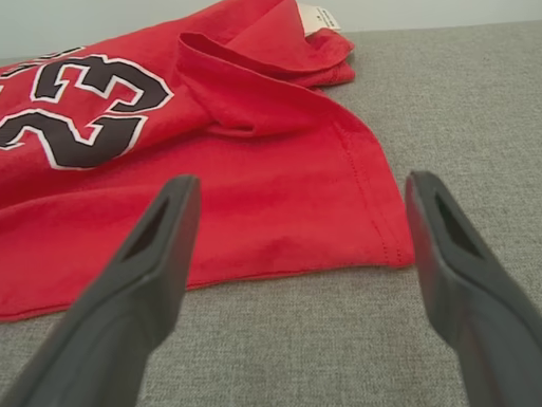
The photo places the jersey at (15, 199) at a depth of 24.8 centimeters.
Seen from the camera, point (427, 155) lies at a depth of 25.1 centimeters.
The camera is separated from point (348, 388) by 17.1 centimeters.
The estimated depth of point (24, 314) from the camera is 21.2 centimeters.
When point (132, 354) and point (418, 126) are compared by distance to the camera, the closer is point (132, 354).
The estimated distance from point (24, 314) to the jersey at (15, 199) is 6.1 centimeters.
In this image, the depth of point (26, 151) is roughly 24.9 centimeters.
